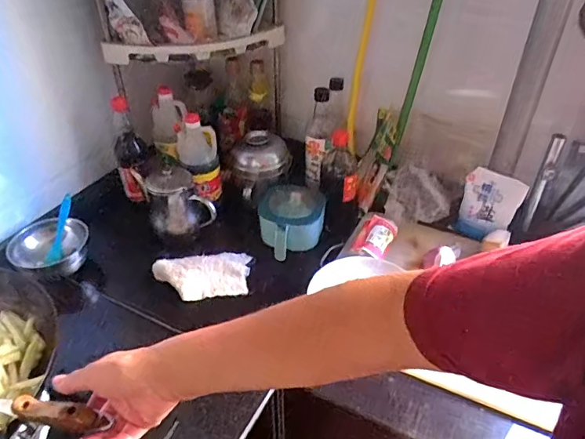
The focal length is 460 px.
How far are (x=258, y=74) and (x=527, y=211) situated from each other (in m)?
0.646

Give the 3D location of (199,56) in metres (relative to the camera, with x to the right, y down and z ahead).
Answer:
(-0.185, -0.326, 0.920)

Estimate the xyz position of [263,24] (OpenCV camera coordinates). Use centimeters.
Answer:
(-6.4, -42.2, 100.1)

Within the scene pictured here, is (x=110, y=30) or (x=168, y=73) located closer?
(x=110, y=30)

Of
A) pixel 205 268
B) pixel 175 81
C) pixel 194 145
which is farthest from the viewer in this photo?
pixel 175 81

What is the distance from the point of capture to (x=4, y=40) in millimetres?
881

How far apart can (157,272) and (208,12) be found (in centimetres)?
52.5

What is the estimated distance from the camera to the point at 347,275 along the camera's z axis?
2.681 ft

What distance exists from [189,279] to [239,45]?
1.560 feet

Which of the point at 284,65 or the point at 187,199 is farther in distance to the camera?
the point at 284,65

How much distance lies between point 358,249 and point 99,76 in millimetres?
632

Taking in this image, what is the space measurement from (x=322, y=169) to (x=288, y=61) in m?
0.260

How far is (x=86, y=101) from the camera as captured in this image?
0.970 m

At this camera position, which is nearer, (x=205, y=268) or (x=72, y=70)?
(x=205, y=268)

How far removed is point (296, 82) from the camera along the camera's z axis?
108.3 centimetres

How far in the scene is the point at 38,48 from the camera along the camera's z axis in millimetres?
900

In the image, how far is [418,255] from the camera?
88.0cm

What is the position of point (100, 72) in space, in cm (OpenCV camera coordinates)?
(-39.1, -30.0, 94.1)

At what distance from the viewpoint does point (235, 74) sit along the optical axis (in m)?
1.065

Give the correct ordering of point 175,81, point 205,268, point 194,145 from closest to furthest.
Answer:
1. point 205,268
2. point 194,145
3. point 175,81

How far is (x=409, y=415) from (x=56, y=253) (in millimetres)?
674

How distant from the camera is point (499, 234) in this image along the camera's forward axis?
853 millimetres

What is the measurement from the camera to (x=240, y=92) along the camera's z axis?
1096 millimetres
